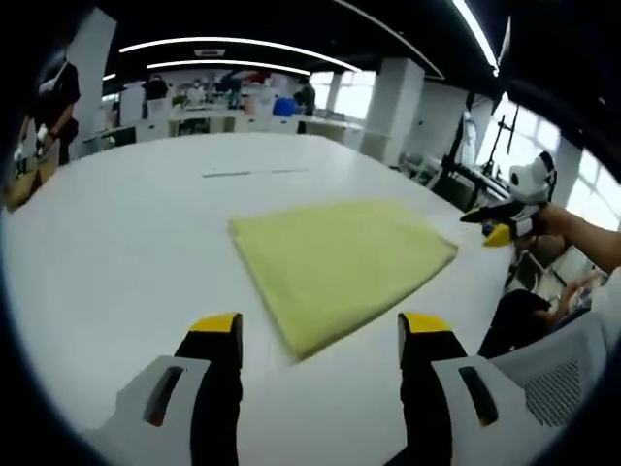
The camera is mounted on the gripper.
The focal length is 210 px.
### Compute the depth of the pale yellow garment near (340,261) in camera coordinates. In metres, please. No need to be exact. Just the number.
0.27

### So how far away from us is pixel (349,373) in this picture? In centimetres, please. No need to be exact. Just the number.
15

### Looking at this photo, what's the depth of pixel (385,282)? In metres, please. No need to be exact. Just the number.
0.26

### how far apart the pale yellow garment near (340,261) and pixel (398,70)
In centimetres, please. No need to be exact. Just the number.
474

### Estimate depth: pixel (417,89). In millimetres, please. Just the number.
3436

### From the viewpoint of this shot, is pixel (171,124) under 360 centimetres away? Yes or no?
yes

